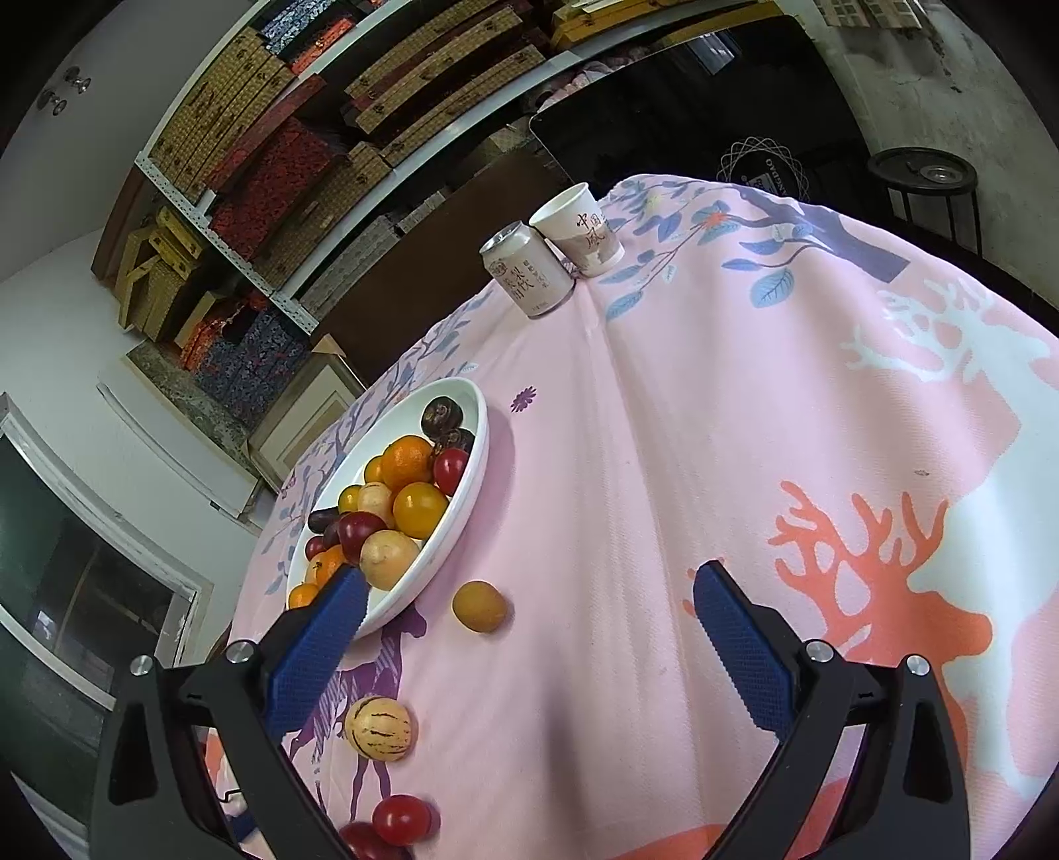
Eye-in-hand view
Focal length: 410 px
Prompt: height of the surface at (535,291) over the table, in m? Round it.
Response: 0.03

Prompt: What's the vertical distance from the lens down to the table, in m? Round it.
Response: 0.15

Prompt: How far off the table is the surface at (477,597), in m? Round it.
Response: 0.02

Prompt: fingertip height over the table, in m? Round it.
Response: 0.06

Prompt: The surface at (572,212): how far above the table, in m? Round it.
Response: 0.07

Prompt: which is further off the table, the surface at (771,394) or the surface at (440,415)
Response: surface at (440,415)

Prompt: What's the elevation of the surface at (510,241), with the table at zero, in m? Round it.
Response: 0.08

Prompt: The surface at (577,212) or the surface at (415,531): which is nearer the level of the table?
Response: surface at (415,531)

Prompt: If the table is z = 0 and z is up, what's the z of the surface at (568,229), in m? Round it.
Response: 0.06

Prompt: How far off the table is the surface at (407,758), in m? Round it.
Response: 0.00

